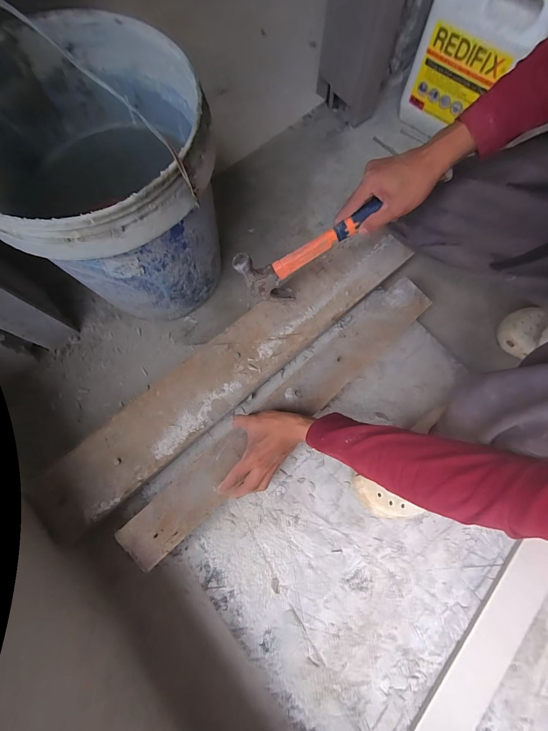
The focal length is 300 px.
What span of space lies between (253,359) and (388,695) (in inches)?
21.01

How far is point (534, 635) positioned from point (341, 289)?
62.0 cm

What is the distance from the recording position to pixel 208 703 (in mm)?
430

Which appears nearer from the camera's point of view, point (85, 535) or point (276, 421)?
point (276, 421)

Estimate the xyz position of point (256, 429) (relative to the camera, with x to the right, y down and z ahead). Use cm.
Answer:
(-2.7, 9.6, 44.9)

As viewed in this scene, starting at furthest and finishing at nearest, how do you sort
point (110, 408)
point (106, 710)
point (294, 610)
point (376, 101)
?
1. point (376, 101)
2. point (110, 408)
3. point (294, 610)
4. point (106, 710)

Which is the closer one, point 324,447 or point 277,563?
point 324,447

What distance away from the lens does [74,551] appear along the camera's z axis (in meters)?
0.467

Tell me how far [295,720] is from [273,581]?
0.169 m

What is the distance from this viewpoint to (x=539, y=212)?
336mm

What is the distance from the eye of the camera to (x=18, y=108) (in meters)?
0.397

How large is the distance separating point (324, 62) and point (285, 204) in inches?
12.37

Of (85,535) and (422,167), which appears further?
(85,535)

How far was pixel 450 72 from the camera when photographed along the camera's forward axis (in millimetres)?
596

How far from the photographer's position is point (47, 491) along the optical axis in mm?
463

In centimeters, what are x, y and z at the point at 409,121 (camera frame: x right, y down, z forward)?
(33.0, -59.6, 72.7)

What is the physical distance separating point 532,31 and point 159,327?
820 millimetres

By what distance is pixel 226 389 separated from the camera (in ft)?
1.689

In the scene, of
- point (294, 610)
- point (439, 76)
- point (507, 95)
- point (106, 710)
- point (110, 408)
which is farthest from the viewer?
point (439, 76)

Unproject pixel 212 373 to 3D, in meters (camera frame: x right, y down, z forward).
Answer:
(-0.108, 0.015, 0.525)

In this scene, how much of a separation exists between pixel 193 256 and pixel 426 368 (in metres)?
0.467

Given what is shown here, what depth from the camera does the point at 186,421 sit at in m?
0.500

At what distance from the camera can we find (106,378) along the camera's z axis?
573mm
